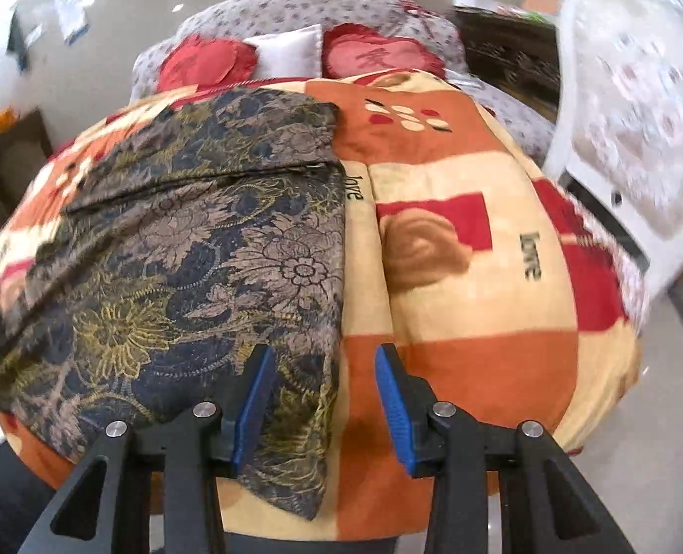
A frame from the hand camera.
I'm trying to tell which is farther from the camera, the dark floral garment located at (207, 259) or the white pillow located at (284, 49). The white pillow
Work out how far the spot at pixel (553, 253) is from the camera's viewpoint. Approx. 10.0 in
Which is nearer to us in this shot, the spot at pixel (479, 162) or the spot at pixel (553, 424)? The spot at pixel (553, 424)
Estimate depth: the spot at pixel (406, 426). Approx. 2.9 in
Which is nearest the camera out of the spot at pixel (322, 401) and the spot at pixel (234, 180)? The spot at pixel (322, 401)
